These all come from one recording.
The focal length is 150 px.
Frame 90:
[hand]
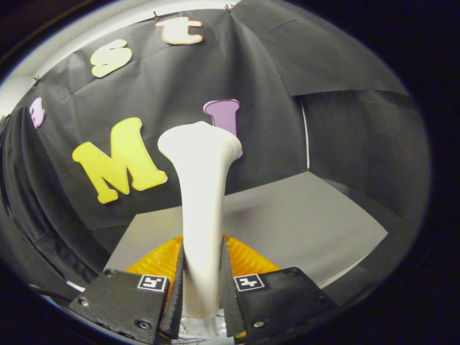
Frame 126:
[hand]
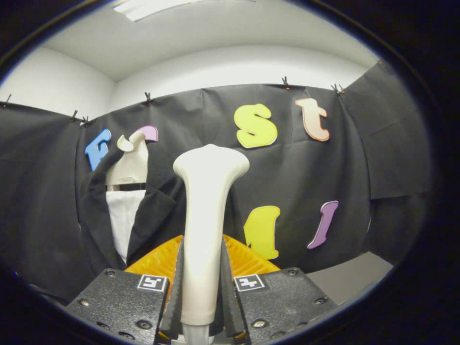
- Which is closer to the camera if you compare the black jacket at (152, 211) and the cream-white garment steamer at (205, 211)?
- the cream-white garment steamer
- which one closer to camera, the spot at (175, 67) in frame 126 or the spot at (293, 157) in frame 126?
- the spot at (293, 157) in frame 126
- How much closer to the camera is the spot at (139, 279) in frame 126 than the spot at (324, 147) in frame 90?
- 44.4 centimeters
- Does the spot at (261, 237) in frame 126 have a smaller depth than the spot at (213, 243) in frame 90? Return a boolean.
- false
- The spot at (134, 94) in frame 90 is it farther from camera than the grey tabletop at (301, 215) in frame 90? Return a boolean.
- true
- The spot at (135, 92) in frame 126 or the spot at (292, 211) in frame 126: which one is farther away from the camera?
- the spot at (135, 92) in frame 126
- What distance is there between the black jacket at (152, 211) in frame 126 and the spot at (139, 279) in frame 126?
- 18.6 centimeters
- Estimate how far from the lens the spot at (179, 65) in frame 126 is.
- 102.6 centimeters
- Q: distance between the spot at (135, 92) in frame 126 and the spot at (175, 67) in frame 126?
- 48.2 centimeters
